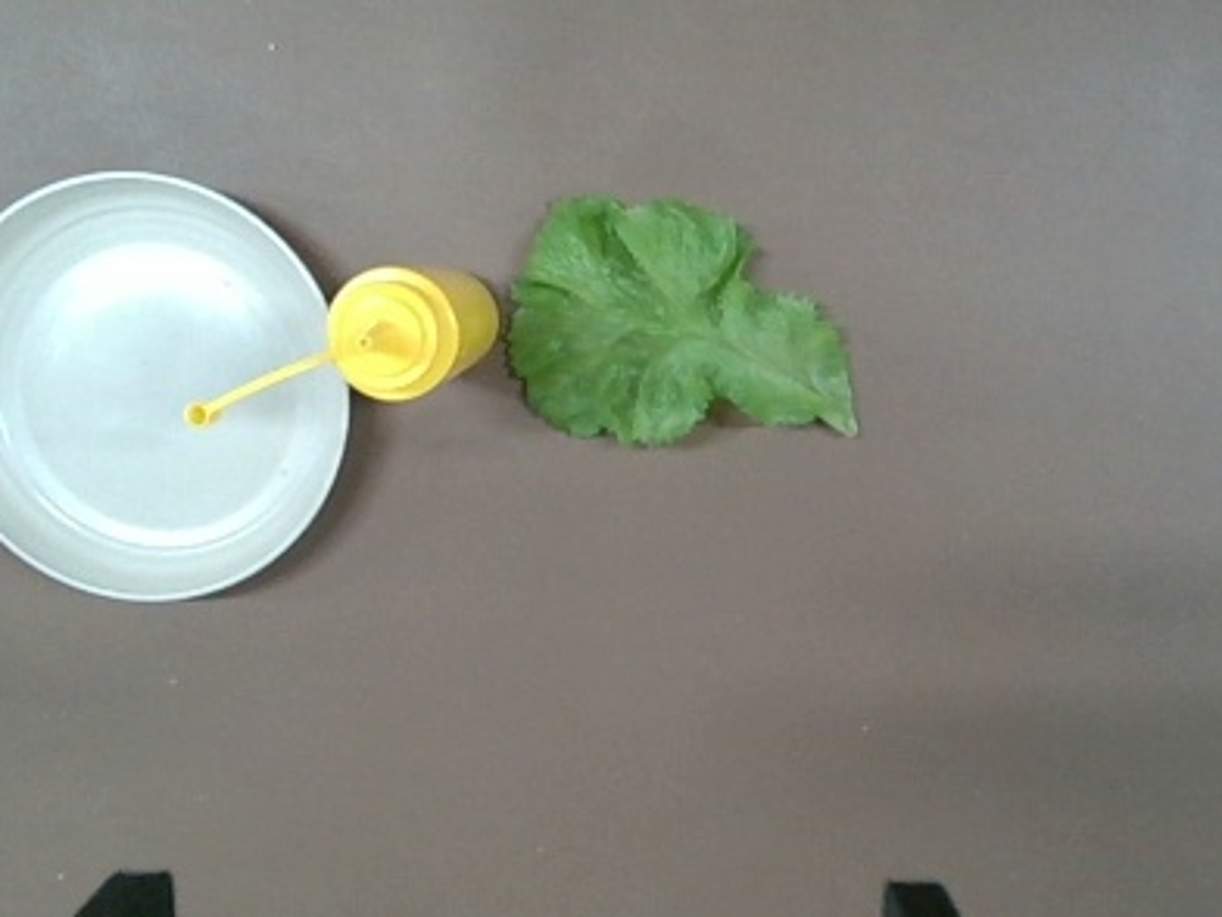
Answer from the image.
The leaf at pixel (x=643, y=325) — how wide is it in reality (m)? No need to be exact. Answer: 0.10 m
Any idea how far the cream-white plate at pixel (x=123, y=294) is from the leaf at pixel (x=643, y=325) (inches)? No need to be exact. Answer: 10 in
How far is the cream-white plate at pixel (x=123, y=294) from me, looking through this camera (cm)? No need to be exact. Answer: 57 cm
